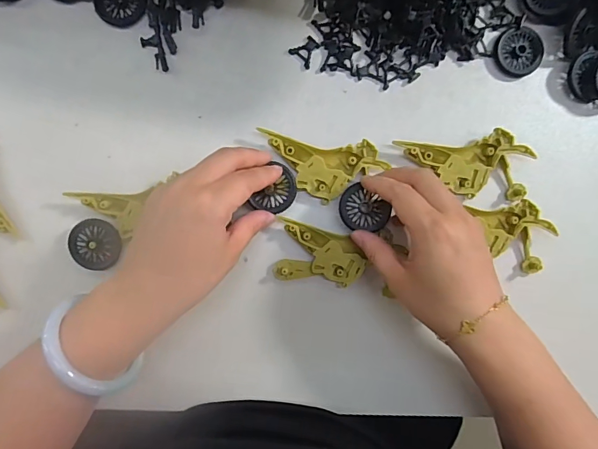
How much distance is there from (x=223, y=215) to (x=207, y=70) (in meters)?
0.135

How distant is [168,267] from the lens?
249 millimetres

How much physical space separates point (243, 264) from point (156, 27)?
189mm

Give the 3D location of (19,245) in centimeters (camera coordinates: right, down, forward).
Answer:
(-20.9, 1.5, 31.8)

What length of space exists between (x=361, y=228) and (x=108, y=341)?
0.182 metres

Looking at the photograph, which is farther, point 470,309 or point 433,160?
point 433,160

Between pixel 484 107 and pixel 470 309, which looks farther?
pixel 484 107

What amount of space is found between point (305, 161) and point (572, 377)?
1.020ft

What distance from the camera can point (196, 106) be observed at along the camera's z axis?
0.326 meters

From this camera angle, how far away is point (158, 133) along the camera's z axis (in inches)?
12.85

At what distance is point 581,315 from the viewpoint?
14.71 inches

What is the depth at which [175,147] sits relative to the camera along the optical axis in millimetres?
327

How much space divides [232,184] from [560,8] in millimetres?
281

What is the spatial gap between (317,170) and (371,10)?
12.9 cm

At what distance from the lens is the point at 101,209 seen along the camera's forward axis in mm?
312

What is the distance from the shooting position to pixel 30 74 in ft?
1.056

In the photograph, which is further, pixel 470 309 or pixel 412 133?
pixel 412 133

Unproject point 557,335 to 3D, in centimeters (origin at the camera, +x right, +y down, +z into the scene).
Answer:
(23.8, 10.2, 39.2)

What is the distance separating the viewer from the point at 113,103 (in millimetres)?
324

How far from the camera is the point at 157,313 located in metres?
0.255

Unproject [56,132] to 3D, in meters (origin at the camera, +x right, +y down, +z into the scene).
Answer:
(-0.183, -0.069, 0.321)
